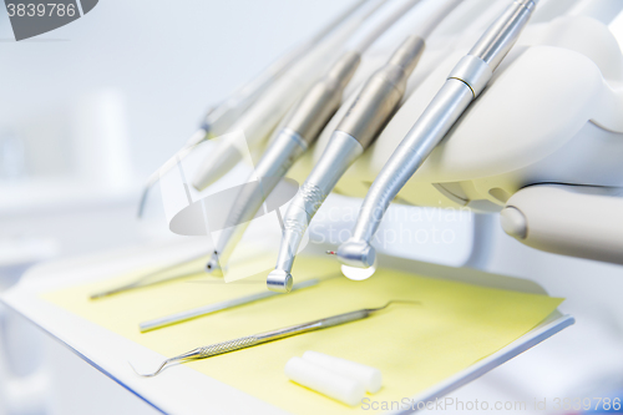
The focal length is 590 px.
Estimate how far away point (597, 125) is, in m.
0.254
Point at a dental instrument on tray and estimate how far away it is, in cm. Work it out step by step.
Pixel: (274, 335)
Endpoints: (135, 370), (419, 303)
Size in pixels = √((419 - 135)² + (370 - 303)²) = 292 px
Actual size ≈ 13.6 cm
Distance from the camera = focal length × actual size / size in pixels = 590 × 13.6 / 292 = 27.5 cm
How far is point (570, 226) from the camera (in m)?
0.234
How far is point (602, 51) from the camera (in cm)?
28.1
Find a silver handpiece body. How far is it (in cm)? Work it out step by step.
Pixel: (344, 151)
Endpoints: (267, 283), (416, 36)
Size in pixels = √((416 - 267)² + (283 - 36)²) = 288 px
Actual size ≈ 14.3 cm
Distance from the camera = focal length × actual size / size in pixels = 590 × 14.3 / 288 = 29.3 cm
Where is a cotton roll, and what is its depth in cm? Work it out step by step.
Pixel: (325, 381)
Endpoints: (285, 364), (363, 396)
Size in pixels = √((363 - 285)² + (396 - 364)²) = 84 px
Actual size ≈ 3.3 cm
Distance from the camera = focal length × actual size / size in pixels = 590 × 3.3 / 84 = 23.2 cm
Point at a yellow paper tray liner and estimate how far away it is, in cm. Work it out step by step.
Pixel: (364, 342)
Endpoints: (46, 297), (547, 315)
Size in pixels = √((547 - 46)² + (315 - 297)²) = 501 px
Actual size ≈ 25.3 cm
Distance from the camera = focal length × actual size / size in pixels = 590 × 25.3 / 501 = 29.8 cm
